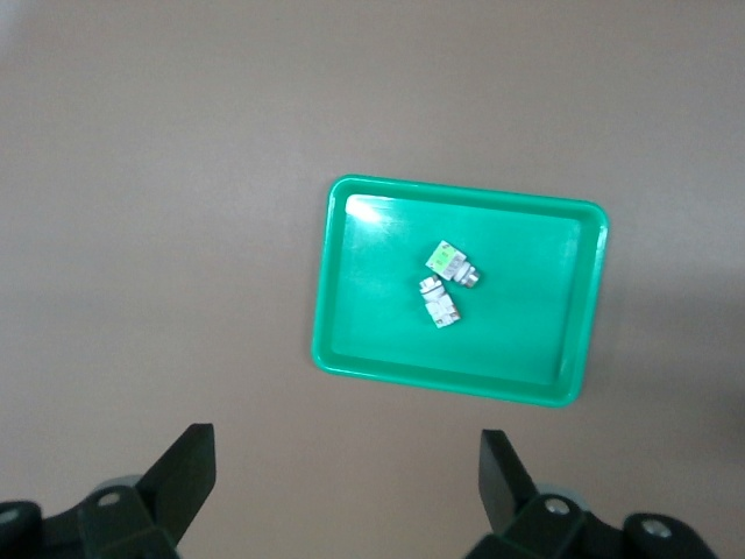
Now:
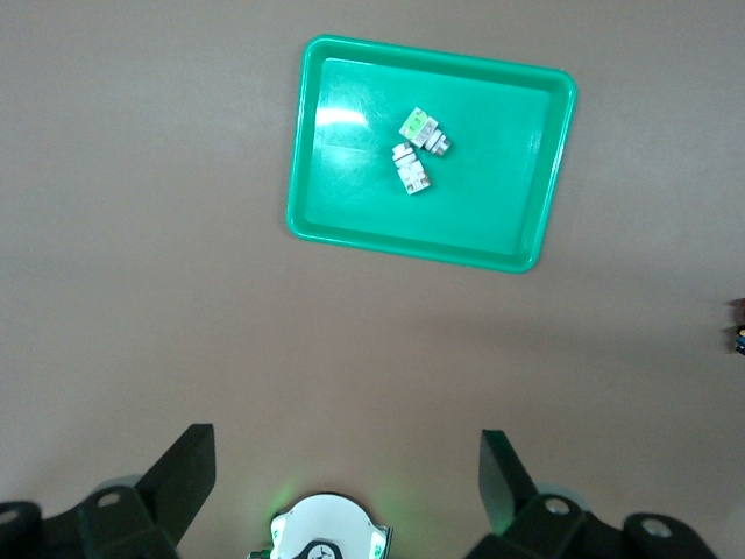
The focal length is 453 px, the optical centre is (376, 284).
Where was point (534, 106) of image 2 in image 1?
[565, 235]
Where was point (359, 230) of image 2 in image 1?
[386, 361]
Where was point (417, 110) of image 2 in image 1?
[443, 243]
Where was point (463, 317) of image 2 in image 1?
hidden
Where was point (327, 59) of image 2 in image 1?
[352, 196]
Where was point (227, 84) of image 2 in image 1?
[254, 221]
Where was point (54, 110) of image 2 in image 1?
[89, 248]
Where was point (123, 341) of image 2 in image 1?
hidden
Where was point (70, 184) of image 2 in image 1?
[99, 318]
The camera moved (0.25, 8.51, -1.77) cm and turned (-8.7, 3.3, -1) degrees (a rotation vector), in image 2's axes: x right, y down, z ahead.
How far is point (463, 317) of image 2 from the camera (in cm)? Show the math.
In image 1: hidden, so can't triangulate
Depth by eye ≈ 64.1 cm
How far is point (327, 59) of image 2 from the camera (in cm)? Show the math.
In image 1: (352, 196)
Lens distortion: small
Without the rotation = (352, 196) rotated by (8.7, -3.3, 1) degrees = (326, 121)
Shift in y = 121 - 59 = 62 px
Pixels from centre = 121 - 284 = -163 px
Depth = (focal length · move down - pixels from centre · move ahead) / shift = (453 · 8.51 - (-163) · (-1.77)) / 62 = (3855.03 - 288.51) / 62 = 3566.52 / 62 = 57.5 cm
